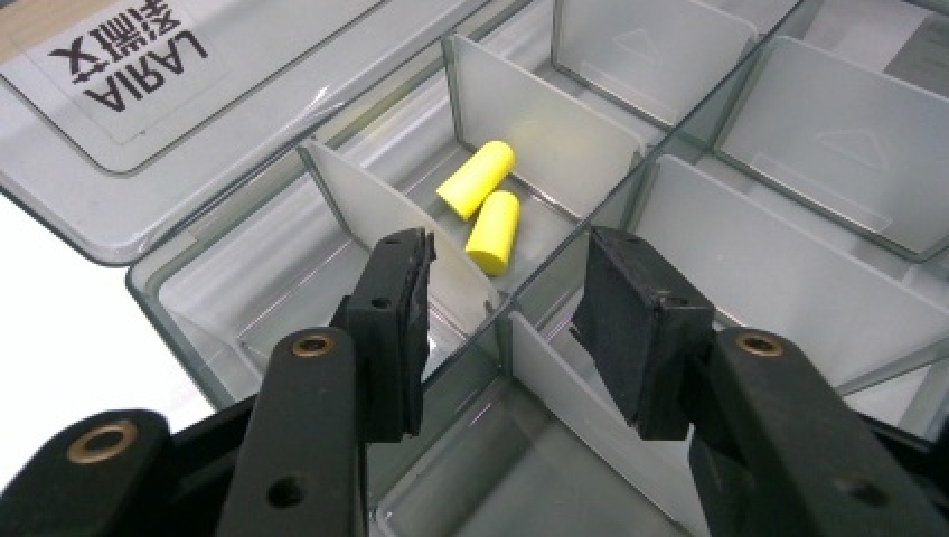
Suppose someone pokes the lid located at [162, 90] so it slides left in the picture; does it go toward the centre or away from the centre of the frame?
Away from the centre.

Were the photo printed and hung upside down on a wall, which of the yellow foam earplug located at [482, 173] or the lid located at [162, 90] would be seen nearer the ceiling?
The yellow foam earplug.

If the yellow foam earplug located at [482, 173] were shoved sideways into the lid located at [162, 90], which side of the yellow foam earplug located at [482, 173] would take the hit, right or left, as the camera sees it?
Left.

